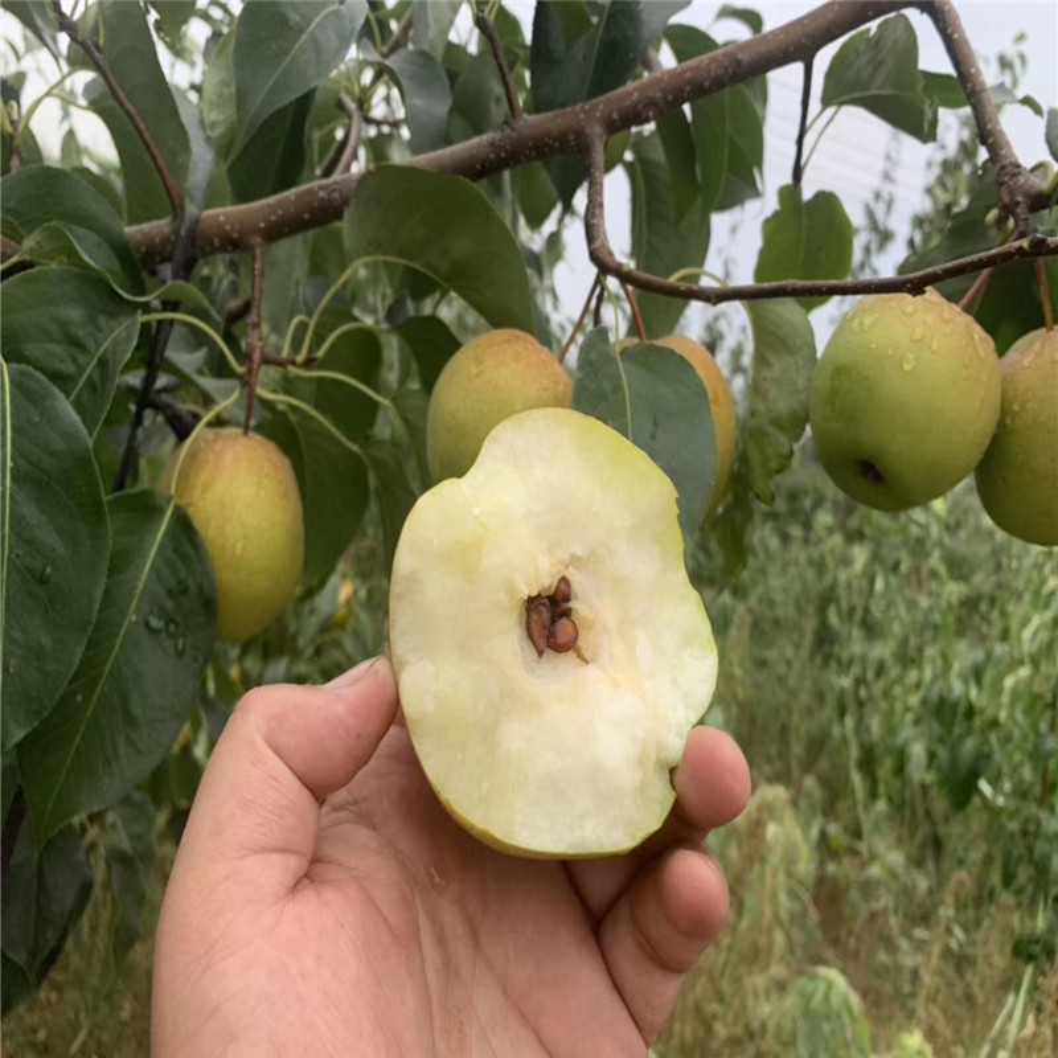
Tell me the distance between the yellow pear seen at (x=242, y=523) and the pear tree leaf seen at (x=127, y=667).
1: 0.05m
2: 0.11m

1

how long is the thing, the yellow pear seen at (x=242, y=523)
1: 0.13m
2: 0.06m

2

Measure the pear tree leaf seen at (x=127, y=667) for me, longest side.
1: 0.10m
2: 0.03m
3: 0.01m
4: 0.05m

1

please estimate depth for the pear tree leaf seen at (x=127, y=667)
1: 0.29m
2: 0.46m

2

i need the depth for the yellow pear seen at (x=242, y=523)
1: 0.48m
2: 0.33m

1

